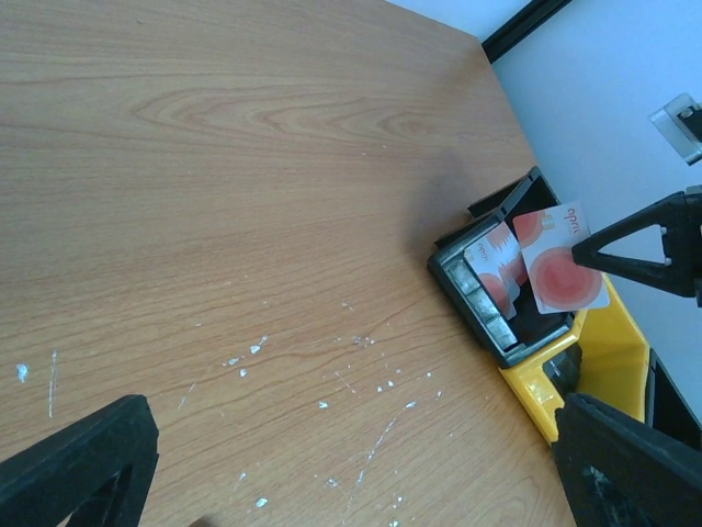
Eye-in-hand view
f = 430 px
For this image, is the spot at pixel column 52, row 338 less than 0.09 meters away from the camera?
No
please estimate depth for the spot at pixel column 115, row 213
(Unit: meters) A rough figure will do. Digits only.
0.24
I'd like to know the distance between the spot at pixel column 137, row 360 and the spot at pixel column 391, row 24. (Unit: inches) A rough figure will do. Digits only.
20
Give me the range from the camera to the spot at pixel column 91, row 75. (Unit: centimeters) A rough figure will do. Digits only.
26
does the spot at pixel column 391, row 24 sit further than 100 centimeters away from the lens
No
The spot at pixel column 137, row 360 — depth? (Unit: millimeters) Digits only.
222
